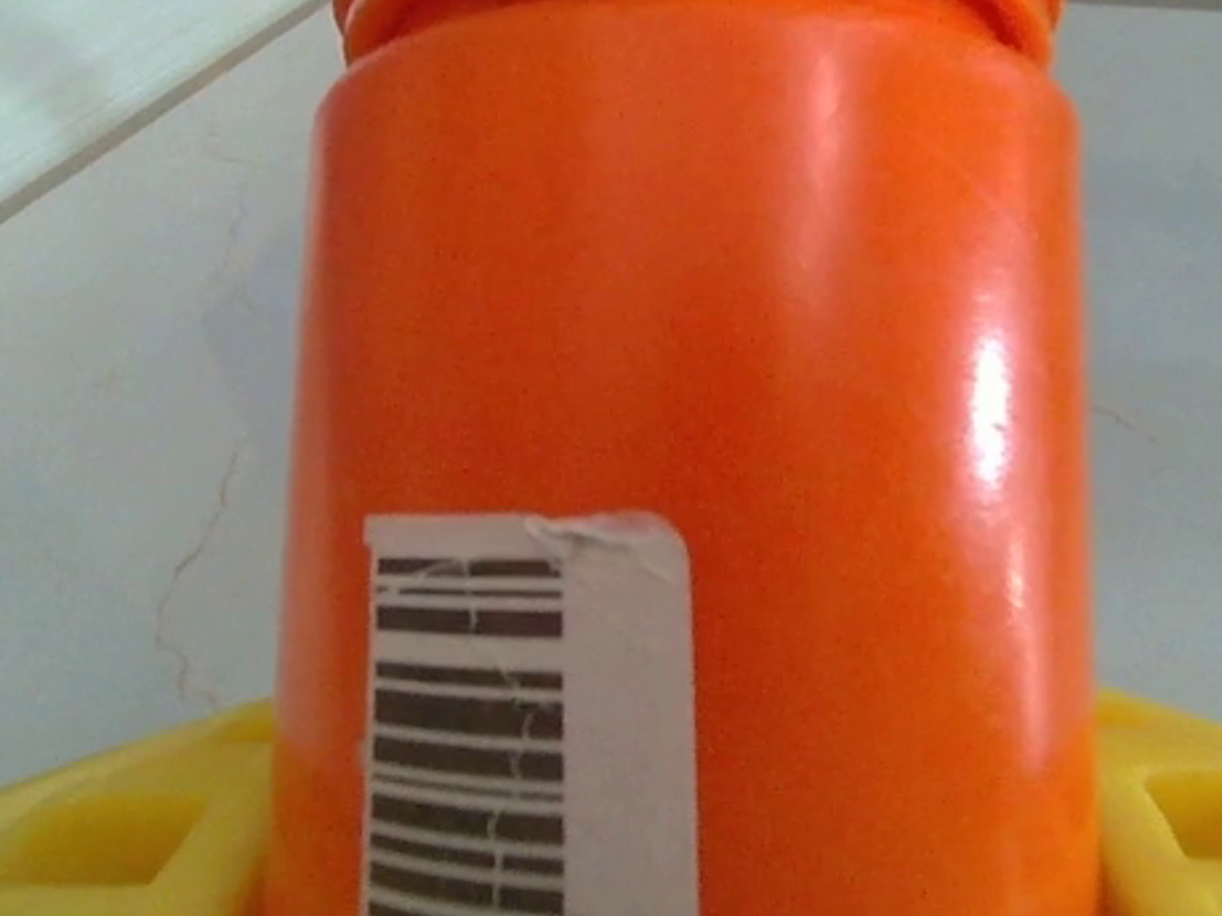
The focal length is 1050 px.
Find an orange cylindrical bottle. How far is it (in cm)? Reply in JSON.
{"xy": [698, 240], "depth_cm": 5.5}
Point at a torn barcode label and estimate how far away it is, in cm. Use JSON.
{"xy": [533, 688], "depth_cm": 5.4}
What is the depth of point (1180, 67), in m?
0.479
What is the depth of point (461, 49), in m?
0.059
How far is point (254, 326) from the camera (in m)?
0.395
